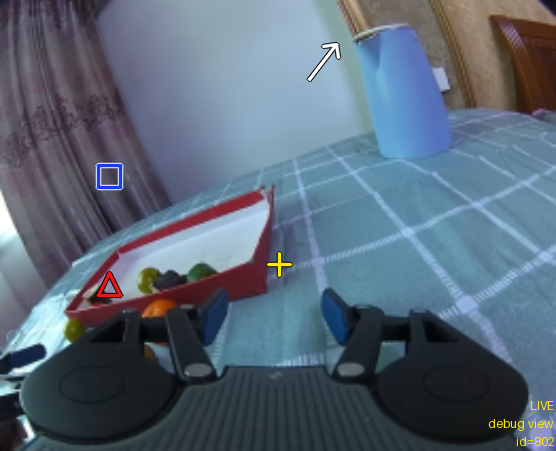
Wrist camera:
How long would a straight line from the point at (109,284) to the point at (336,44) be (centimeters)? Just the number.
110.1
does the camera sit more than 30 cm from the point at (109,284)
Yes
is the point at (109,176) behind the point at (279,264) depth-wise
Yes
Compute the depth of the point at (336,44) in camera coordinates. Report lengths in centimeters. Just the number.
83.2
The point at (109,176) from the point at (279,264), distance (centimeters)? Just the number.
120.7
